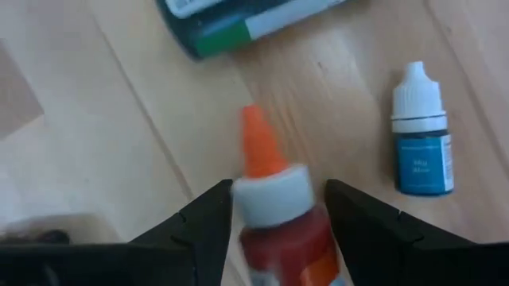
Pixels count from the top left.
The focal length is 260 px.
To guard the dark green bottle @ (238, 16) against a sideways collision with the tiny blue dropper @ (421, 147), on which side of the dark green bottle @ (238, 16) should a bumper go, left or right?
right
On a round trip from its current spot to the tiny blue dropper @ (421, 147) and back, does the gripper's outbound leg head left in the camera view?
no
